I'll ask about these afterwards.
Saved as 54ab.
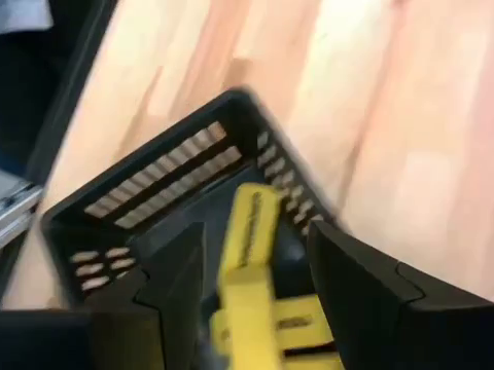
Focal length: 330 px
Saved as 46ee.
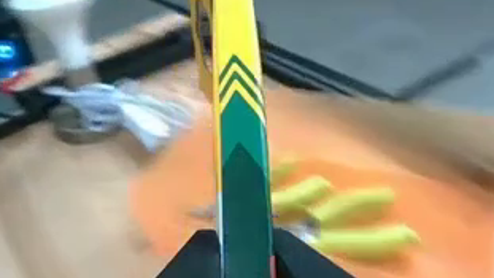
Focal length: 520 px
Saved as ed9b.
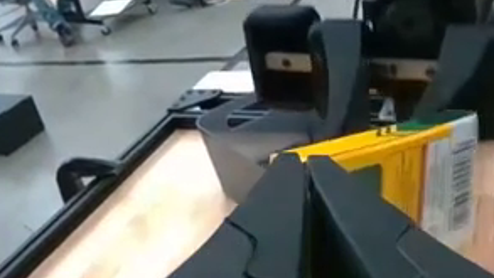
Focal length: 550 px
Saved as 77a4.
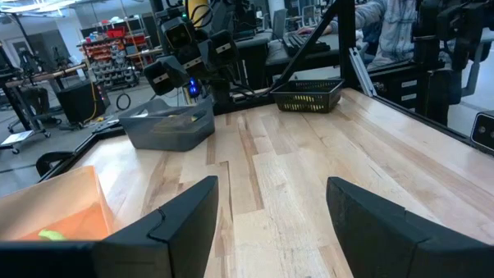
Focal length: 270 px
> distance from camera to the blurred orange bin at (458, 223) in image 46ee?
16.2 inches
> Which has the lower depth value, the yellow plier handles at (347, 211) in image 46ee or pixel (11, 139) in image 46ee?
The yellow plier handles at (347, 211) in image 46ee
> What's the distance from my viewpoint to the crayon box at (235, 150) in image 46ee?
4.1 inches
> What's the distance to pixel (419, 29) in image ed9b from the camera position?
10.6 inches
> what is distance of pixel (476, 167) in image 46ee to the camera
17.0 inches
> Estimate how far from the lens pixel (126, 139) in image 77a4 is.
28.6 inches
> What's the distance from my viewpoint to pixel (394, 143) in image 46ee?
18.2 inches
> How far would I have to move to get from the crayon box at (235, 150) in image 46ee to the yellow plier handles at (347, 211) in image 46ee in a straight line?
13.0 inches
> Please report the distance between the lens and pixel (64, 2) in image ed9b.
164.4 inches
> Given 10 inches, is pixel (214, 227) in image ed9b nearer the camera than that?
No
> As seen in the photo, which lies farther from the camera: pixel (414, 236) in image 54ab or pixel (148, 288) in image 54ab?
Pixel (414, 236) in image 54ab
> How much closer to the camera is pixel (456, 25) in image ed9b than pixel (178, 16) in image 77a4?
10.8 inches
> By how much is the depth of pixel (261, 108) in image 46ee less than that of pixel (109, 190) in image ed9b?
20.7 inches
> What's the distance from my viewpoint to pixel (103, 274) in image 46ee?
16.2 inches
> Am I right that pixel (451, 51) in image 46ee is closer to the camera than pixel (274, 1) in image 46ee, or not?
Yes
